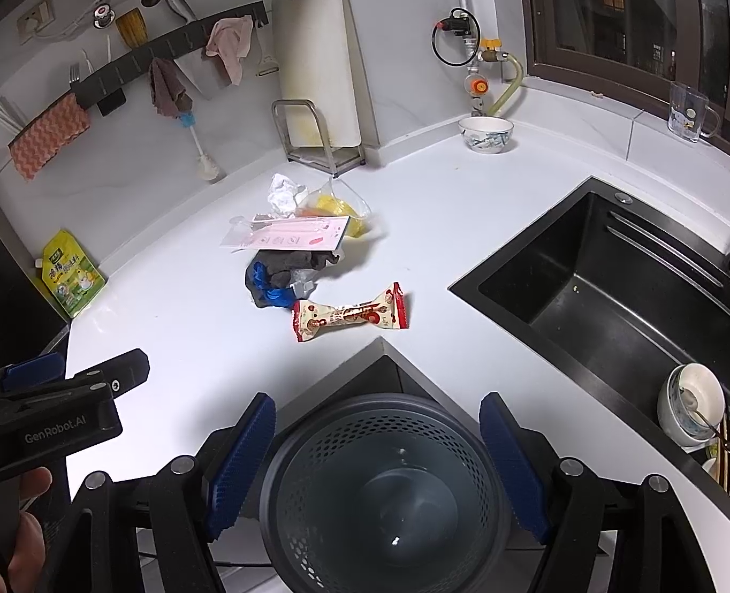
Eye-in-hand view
The camera is separated from pixel <593, 345> by 19 inches.
The camera is separated from pixel <401, 459> by 19 inches.
The camera is separated from pixel <484, 529> by 11 inches.
The camera is separated from pixel <607, 253> by 20 inches.
